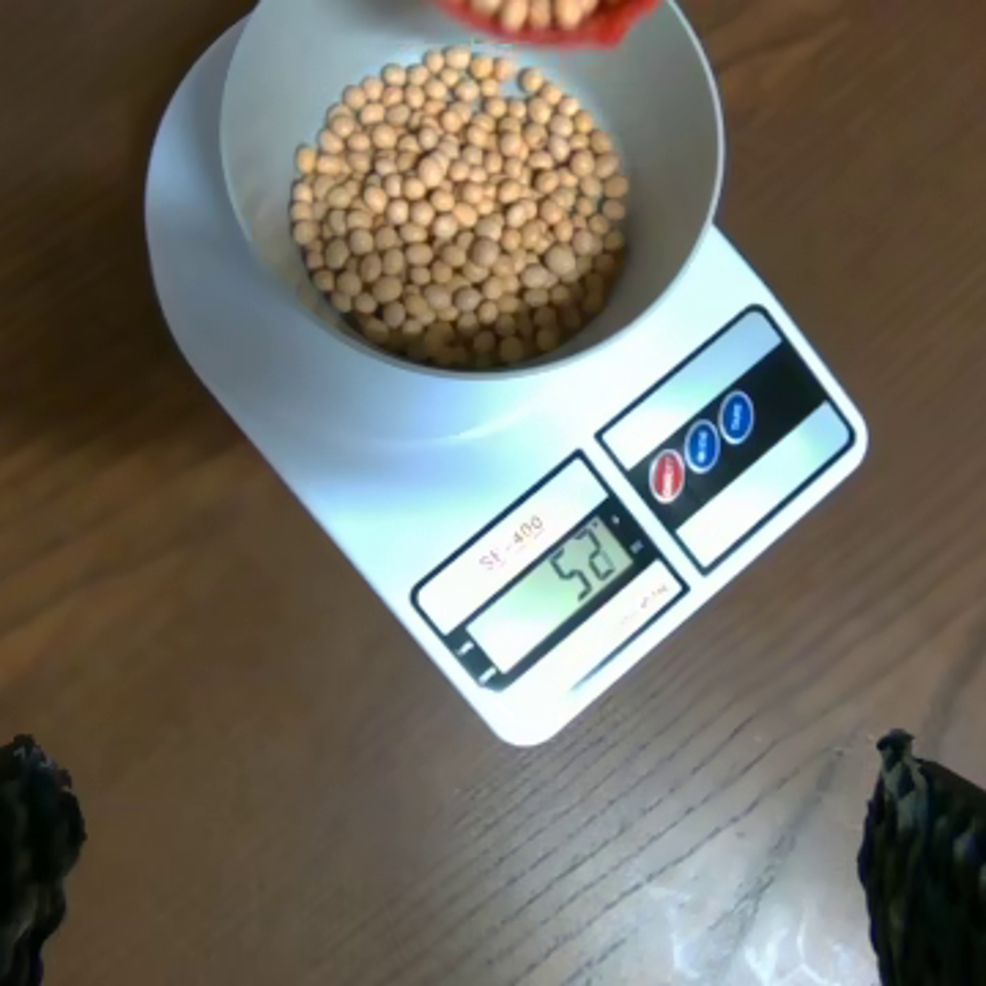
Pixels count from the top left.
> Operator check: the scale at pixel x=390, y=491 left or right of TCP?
The scale at pixel x=390, y=491? left.
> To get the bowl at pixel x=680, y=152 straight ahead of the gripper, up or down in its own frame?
For pointing at the bowl at pixel x=680, y=152, the required vertical shift in the gripper's own frame is up.
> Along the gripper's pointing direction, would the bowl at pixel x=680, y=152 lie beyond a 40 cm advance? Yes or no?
no
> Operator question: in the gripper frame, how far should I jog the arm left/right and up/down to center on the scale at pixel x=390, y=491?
You'd move 2.5 cm to the left and 3.9 cm down.
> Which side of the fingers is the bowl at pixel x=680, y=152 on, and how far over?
Just about 5.2 cm to the right.
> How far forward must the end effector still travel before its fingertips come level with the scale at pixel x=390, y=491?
Still 16.0 cm.
